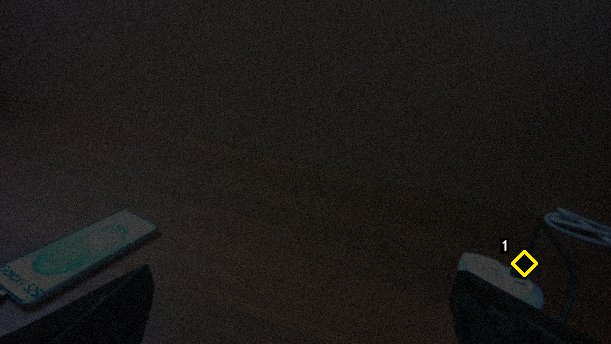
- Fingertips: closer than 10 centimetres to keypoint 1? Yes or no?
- No.
